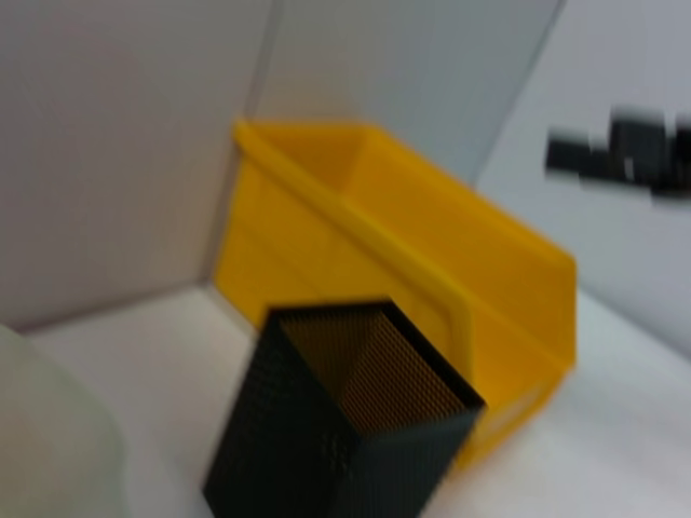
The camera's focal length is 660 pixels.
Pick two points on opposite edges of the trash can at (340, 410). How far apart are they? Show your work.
Real span ≈ 10.7 cm
Opposite edges: (233, 410), (479, 410)
Span in pixels = 479 − 233 = 246 px
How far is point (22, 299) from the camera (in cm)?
35.1
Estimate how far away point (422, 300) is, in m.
0.344
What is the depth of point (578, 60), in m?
0.680
